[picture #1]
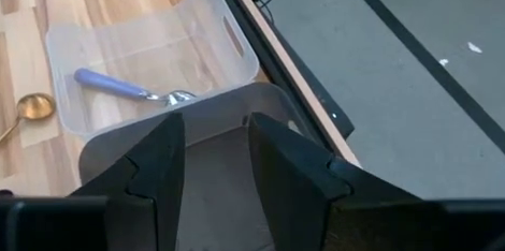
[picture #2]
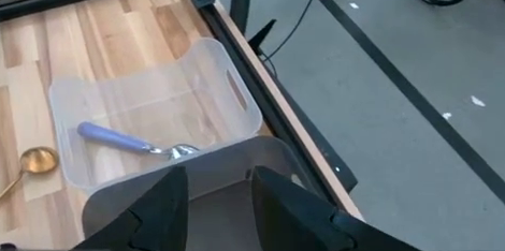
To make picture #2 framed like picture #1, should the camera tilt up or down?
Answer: down
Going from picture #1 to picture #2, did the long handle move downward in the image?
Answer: yes
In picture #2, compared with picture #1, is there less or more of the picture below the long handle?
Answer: less
